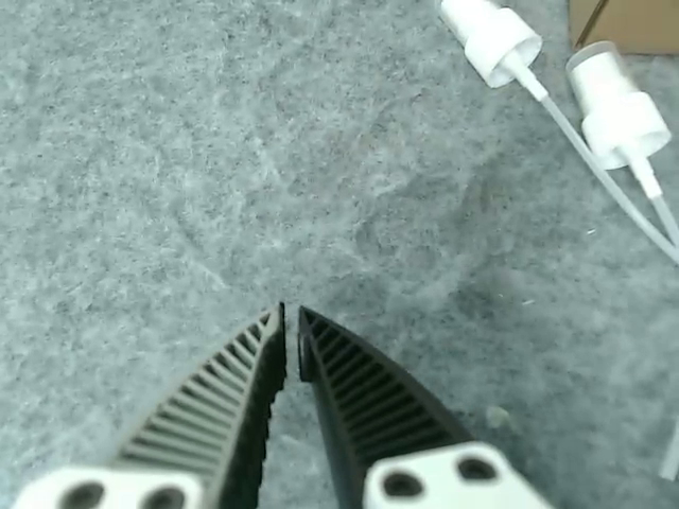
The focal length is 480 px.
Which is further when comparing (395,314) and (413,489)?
(395,314)

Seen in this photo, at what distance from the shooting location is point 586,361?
5.42 inches

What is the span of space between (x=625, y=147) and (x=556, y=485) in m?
0.099

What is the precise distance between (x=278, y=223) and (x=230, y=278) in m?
0.024

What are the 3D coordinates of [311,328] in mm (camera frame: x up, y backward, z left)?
(-18, -120, 7)

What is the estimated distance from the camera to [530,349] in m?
0.140

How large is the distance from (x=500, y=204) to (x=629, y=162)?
0.130 feet

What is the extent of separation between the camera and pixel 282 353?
124 millimetres

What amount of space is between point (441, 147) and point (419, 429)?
10.2 cm

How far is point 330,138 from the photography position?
0.546 feet

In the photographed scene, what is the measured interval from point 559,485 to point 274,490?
0.259 ft

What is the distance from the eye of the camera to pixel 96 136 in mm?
177

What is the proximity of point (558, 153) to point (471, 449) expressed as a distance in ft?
0.371

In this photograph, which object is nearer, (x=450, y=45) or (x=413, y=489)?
(x=413, y=489)

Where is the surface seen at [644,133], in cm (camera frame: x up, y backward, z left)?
(3.7, -14.1, -9.0)

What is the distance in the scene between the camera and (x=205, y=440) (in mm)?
84

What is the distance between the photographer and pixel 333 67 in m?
0.174

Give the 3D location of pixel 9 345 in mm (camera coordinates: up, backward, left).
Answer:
(-29, -158, 109)

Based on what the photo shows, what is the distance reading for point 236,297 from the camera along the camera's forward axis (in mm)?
154

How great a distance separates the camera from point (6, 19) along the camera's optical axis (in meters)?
0.199
